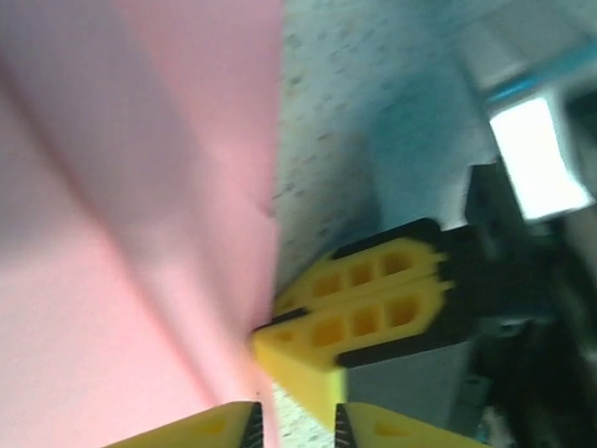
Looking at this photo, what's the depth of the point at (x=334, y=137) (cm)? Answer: 16.3 cm
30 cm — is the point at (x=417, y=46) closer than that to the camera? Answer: yes
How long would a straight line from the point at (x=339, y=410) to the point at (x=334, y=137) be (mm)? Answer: 99 mm
